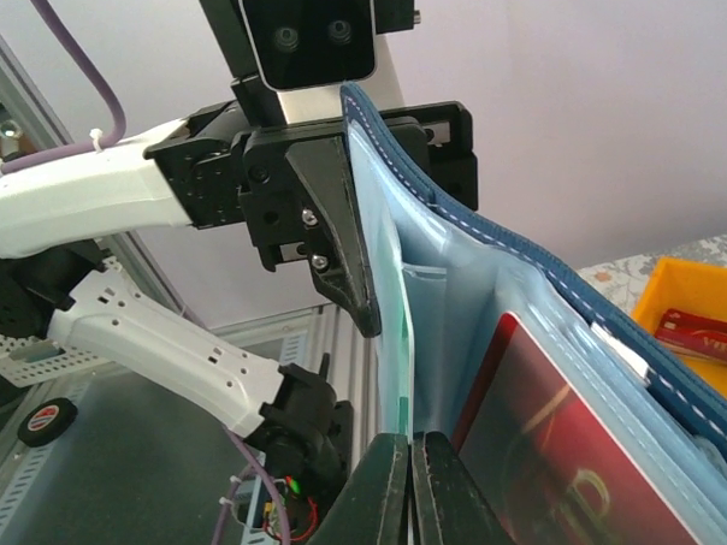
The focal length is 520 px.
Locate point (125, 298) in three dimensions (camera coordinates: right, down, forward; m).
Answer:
(-0.204, 0.023, 0.463)

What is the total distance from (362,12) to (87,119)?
0.603 meters

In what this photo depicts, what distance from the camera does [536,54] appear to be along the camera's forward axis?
59.4cm

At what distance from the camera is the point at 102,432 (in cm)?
76.2

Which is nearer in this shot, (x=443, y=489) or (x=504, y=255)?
(x=443, y=489)

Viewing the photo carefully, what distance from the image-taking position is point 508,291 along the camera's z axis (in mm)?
94

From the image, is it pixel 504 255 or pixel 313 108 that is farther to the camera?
pixel 313 108

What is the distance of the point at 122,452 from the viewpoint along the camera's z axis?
0.714 metres

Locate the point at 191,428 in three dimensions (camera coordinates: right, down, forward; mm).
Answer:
(-228, 210, 710)

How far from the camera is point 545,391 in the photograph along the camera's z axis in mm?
89

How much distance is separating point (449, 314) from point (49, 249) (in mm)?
426

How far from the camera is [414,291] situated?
105mm

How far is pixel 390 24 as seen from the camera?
0.184 m

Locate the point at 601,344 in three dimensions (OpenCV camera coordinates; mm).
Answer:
(39, 12, 81)

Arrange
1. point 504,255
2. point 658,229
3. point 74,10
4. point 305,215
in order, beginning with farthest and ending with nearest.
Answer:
point 658,229 > point 74,10 > point 305,215 > point 504,255

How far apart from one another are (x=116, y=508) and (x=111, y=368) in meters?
0.286

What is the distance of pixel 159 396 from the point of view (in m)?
0.782

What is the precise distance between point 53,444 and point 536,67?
83.3cm

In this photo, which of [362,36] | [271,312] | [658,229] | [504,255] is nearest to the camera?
[504,255]

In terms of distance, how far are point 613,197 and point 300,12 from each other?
0.647 metres

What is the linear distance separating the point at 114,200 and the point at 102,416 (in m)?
0.552

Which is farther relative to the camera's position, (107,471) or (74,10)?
(107,471)

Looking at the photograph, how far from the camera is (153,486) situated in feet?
2.139
